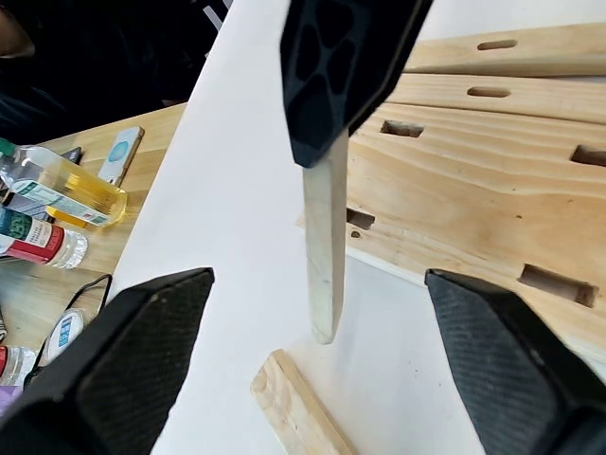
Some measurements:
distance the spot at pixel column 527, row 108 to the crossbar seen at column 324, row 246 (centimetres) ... 19.9
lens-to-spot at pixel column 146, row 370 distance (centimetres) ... 6.0
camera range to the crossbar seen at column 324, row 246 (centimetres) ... 11.2
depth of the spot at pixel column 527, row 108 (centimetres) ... 20.2
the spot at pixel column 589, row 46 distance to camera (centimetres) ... 20.1
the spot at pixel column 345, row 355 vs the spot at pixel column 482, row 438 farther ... spot at pixel column 345, row 355
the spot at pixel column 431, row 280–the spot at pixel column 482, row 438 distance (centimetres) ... 4.3
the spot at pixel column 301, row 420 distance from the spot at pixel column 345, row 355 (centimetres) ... 5.9
